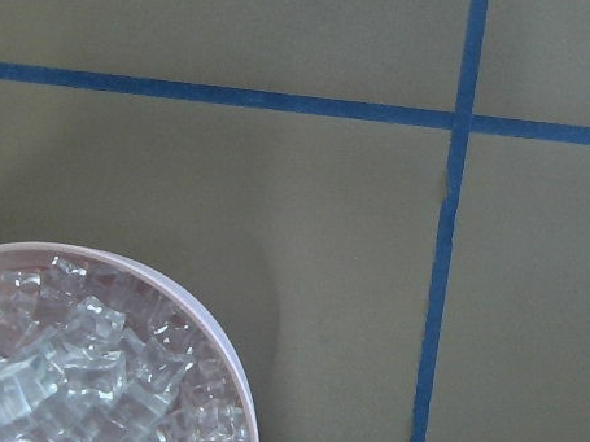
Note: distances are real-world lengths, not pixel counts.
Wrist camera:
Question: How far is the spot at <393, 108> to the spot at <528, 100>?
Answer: 7.7 cm

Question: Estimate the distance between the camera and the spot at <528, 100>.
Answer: 34.1 cm

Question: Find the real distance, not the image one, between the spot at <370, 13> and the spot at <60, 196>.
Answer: 21.3 cm

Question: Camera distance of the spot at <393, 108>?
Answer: 34.7 cm

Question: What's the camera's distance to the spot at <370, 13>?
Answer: 34.4 cm

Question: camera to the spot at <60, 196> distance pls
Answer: 36.6 cm

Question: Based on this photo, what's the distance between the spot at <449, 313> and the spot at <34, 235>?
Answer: 25.5 cm

